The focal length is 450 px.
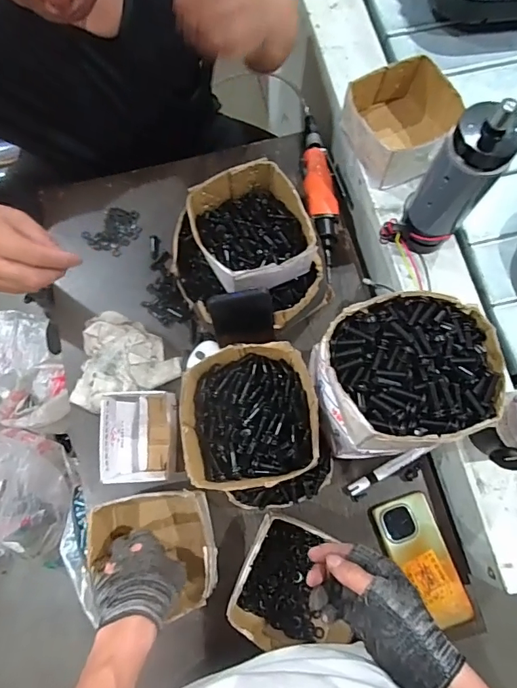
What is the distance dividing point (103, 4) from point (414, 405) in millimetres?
658

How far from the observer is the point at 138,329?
2.254 ft

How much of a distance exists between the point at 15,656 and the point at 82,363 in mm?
1048

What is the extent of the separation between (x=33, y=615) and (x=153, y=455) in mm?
958

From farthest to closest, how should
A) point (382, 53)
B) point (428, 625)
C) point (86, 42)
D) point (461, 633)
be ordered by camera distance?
point (382, 53)
point (86, 42)
point (461, 633)
point (428, 625)

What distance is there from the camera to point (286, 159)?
30.30 inches

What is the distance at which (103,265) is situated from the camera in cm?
73.1

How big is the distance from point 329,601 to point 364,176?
0.575 m

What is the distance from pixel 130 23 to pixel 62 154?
23.0cm

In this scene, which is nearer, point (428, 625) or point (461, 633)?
point (428, 625)

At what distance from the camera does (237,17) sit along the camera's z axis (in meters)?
0.513

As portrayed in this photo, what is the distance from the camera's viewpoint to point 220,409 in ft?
1.758

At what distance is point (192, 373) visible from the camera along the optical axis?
21.21 inches

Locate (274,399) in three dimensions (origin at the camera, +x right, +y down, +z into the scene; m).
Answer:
(0.019, 0.066, 0.536)

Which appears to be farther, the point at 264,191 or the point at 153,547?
the point at 264,191

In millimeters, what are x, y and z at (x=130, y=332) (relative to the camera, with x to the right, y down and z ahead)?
(-195, -18, 684)

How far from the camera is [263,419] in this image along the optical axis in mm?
526

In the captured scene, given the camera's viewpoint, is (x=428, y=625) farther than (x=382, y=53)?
No

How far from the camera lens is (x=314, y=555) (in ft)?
1.570

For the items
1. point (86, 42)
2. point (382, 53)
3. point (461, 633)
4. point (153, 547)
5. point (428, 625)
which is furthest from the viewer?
point (382, 53)

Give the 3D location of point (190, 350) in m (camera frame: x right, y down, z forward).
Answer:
(-0.103, 0.009, 0.680)

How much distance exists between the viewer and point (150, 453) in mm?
639

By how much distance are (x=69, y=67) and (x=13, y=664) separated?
143.4 cm
